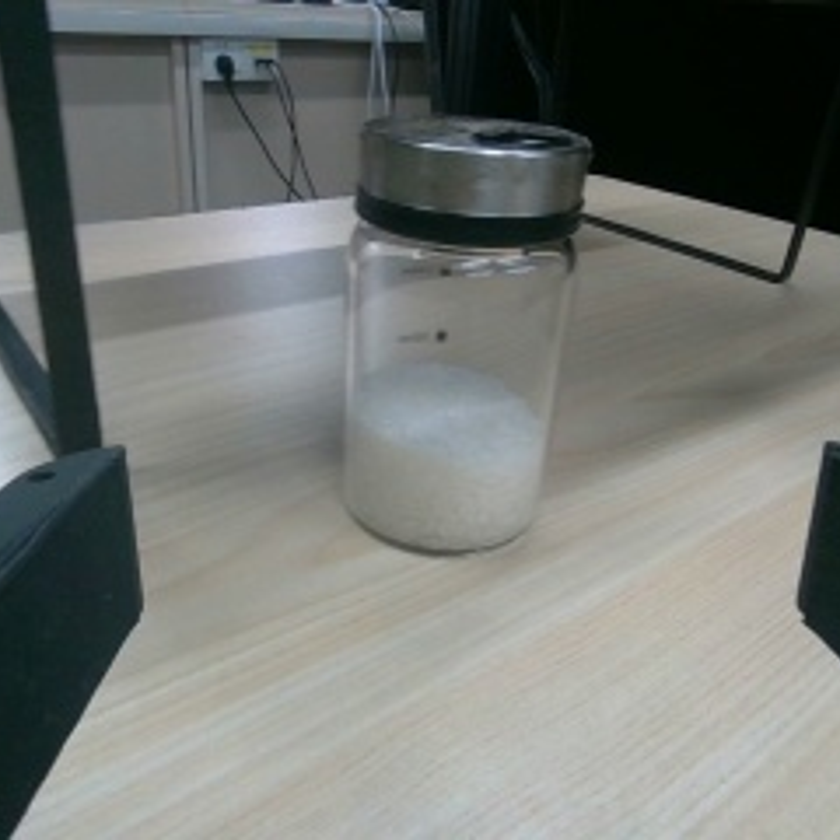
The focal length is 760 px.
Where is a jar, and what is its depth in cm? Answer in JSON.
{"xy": [470, 183], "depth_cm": 20.2}
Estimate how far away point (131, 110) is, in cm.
130.5
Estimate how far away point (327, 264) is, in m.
0.53
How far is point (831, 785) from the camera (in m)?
0.18
